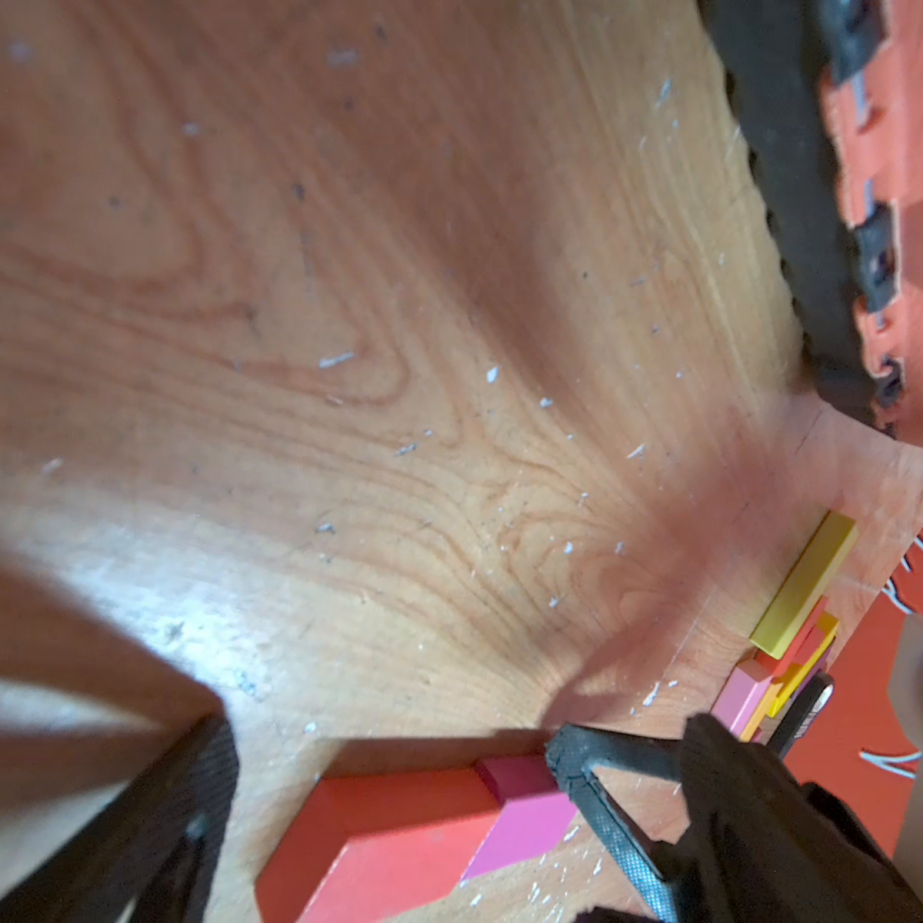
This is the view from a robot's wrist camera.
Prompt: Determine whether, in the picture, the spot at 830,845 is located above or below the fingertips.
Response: below

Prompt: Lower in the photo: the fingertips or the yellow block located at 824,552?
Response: the fingertips

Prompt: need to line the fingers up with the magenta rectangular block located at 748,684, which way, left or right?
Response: right

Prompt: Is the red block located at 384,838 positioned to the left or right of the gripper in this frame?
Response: left

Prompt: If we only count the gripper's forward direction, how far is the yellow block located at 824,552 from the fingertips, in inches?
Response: approx. 7.2 inches

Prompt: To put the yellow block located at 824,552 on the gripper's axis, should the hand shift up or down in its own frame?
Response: down

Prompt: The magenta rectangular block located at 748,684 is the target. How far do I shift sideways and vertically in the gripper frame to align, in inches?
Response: right: 7.1 inches, then down: 6.8 inches

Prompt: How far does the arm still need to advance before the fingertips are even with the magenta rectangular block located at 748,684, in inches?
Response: approx. 6.1 inches

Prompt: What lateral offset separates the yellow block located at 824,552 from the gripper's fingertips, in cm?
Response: right: 21.9 centimeters

